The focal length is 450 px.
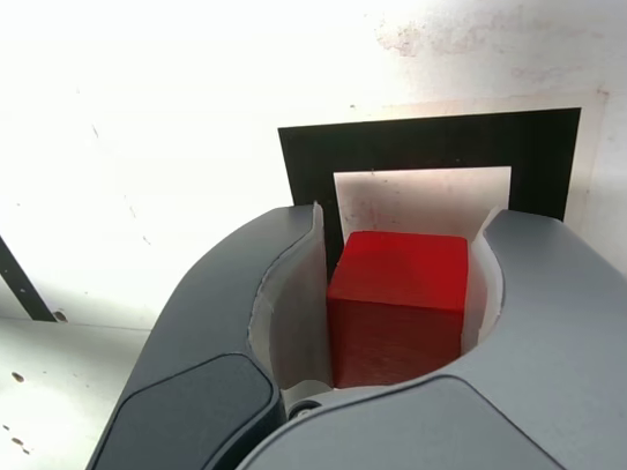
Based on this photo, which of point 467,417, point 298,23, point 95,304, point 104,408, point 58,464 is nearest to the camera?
point 467,417

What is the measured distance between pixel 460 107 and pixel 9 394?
15.22 inches

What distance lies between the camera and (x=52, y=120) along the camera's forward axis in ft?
0.621

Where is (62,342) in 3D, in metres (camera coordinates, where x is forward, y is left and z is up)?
(0.285, 0.159, -0.068)

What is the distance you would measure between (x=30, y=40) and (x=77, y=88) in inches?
0.87

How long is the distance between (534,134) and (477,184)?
0.078 feet

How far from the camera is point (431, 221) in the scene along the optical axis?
168 mm

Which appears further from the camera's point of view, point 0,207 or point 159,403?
point 0,207

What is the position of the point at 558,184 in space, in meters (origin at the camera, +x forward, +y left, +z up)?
(0.147, -0.081, 0.017)

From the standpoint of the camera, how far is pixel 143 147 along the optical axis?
185 millimetres

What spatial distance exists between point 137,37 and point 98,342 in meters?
0.189

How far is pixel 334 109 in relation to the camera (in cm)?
15.5

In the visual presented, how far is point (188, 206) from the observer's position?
7.68 inches

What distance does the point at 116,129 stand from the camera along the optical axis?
0.184 meters

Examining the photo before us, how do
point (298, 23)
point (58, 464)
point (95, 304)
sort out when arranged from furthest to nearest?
point (58, 464)
point (95, 304)
point (298, 23)

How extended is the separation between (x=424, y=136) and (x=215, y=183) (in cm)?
8.5

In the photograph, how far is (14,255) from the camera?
0.813ft

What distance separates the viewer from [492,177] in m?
0.152

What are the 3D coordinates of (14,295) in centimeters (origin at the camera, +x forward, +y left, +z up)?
(26.9, 17.8, -3.6)

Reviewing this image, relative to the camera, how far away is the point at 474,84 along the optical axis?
5.45 inches

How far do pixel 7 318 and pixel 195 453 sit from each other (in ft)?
0.947

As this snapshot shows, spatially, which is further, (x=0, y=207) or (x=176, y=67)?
(x=0, y=207)

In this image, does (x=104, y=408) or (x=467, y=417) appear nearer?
(x=467, y=417)
